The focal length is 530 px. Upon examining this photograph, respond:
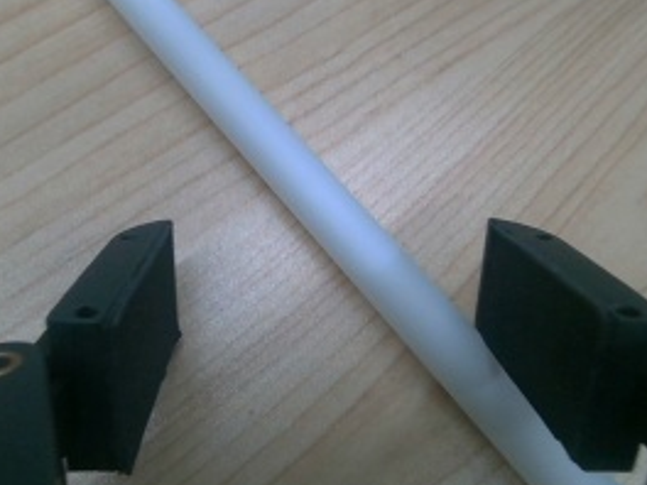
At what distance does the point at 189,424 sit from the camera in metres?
0.11

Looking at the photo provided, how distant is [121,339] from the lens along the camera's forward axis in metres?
0.07

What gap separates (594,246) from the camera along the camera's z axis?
0.13 metres

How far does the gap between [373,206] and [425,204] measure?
0.040 feet

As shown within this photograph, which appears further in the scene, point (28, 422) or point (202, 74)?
point (202, 74)

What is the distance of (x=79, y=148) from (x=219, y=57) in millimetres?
39

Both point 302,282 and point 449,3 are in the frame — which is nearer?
point 302,282

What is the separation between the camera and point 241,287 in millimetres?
116

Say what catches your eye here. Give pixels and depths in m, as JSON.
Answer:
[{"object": "white rod", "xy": [341, 229], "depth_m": 0.114}]

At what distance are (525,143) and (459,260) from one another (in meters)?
0.04

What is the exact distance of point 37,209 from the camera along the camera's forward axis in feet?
0.37

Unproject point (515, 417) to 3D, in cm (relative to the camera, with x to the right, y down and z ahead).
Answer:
(3.2, 2.9, 9.3)

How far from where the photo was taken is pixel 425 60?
0.457 feet

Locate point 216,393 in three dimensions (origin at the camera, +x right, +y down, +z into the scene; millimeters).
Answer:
(-22, 31, 109)

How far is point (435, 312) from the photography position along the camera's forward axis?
102 millimetres

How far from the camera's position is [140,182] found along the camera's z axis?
11.9 centimetres

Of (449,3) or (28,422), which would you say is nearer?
(28,422)
